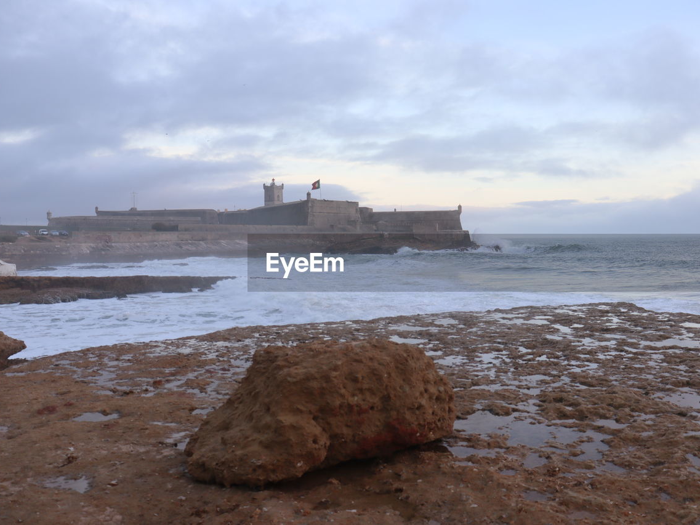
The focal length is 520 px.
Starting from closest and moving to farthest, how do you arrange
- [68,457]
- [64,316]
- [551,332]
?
1. [68,457]
2. [551,332]
3. [64,316]

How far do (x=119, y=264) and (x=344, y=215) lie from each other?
22.3 metres

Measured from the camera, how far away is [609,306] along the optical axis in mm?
10277

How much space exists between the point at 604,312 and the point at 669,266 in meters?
20.6

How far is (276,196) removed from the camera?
60.0 metres

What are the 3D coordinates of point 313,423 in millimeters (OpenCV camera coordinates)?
(-214, 951, 3098)

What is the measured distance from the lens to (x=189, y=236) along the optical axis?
37931 millimetres

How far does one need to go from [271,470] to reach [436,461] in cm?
103

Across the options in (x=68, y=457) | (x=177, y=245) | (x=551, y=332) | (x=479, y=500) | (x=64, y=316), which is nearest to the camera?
(x=479, y=500)

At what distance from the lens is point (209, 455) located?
301 cm

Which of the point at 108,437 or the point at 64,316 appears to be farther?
the point at 64,316

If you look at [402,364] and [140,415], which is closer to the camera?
[402,364]

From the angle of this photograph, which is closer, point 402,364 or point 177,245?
point 402,364

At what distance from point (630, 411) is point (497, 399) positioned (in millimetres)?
1036

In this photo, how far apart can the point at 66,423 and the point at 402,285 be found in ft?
41.3

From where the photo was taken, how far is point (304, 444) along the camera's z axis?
117 inches

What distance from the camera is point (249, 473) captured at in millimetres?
2895

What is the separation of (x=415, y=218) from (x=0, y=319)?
1541 inches

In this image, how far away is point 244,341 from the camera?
24.0 feet

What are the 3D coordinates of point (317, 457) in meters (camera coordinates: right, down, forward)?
(-0.19, 1.13, 3.02)

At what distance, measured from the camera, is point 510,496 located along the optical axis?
2.69m

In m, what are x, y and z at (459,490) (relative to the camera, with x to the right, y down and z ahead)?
(0.59, 1.23, 2.81)

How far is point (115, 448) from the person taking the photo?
343 cm
